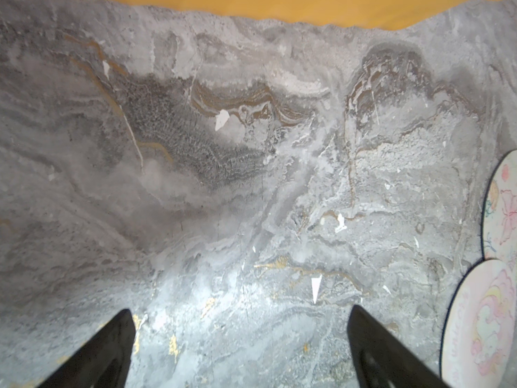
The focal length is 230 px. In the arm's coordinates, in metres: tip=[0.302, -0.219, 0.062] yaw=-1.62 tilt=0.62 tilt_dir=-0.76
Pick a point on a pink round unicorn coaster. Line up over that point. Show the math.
Pink round unicorn coaster: pixel (480, 324)
Where the gripper would land: (208, 272)
Offset right in the picture ~ 0.331 m
Offset up in the picture ~ -0.110 m
Picture right, in the arm's axes = (cos(yaw), sin(yaw)) = (cos(-1.62), sin(-1.62)) = (-0.049, -0.999)
Picture up, in the arm's axes = (-sin(yaw), cos(yaw)) = (0.999, -0.049)
Move = offset right * picture right + offset up * picture up = 0.331 * (-0.049, -0.999) + (-0.110) * (0.999, -0.049) = (-0.126, -0.325) m
Target = tip + move = (0.302, -0.219) + (-0.126, -0.325) = (0.176, -0.544) m
Length of the move = sqrt((-0.126)**2 + (-0.325)**2) = 0.349 m
Lined up before moving (within 0.02 m)? 0.349 >= 0.02, so no
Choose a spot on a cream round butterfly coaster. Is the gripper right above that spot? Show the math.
Cream round butterfly coaster: pixel (513, 209)
Where the gripper would land: (208, 272)
Offset right in the picture ~ 0.402 m
Offset up in the picture ~ 0.014 m
Picture right, in the arm's axes = (cos(yaw), sin(yaw)) = (cos(-1.62), sin(-1.62)) = (-0.049, -0.999)
Picture up, in the arm's axes = (-sin(yaw), cos(yaw)) = (0.999, -0.049)
Move = offset right * picture right + offset up * picture up = 0.402 * (-0.049, -0.999) + 0.014 * (0.999, -0.049) = (-0.006, -0.402) m
Target = tip + move = (0.302, -0.219) + (-0.006, -0.402) = (0.296, -0.621) m
Length of the move = sqrt((-0.006)**2 + (-0.402)**2) = 0.402 m
Lined up (within 0.02 m)? 0.402 >= 0.02, so no
